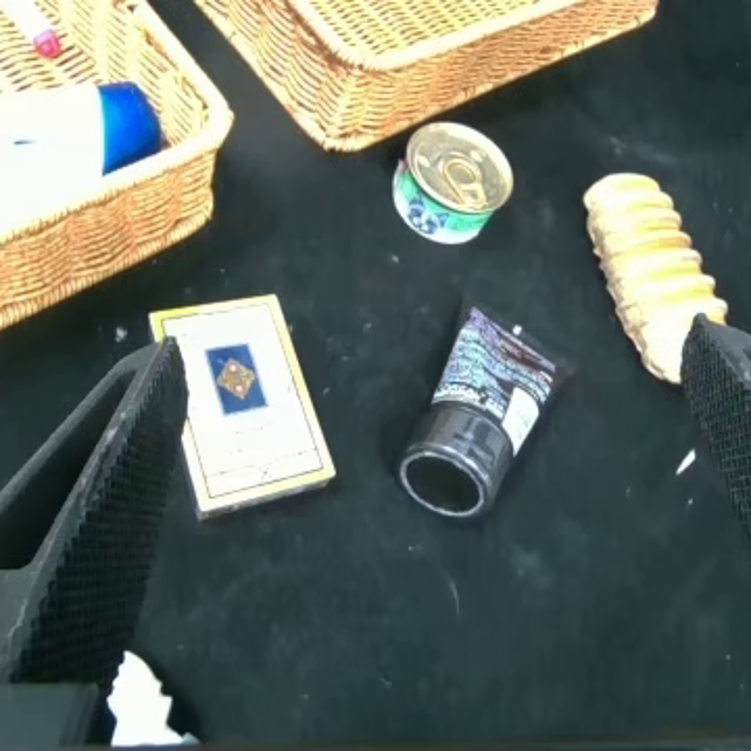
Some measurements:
Say the depth of the tin can at (455, 174).

about 379mm

Quick one: is the tin can at (455, 174) under 90mm wide?

yes

